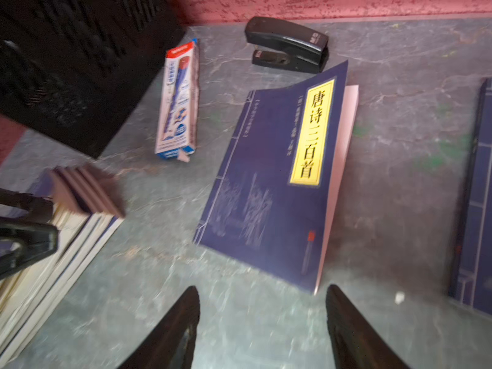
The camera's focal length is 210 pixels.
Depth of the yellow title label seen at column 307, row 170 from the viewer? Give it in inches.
7.5 inches

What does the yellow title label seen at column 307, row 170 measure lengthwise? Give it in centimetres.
9.3 centimetres

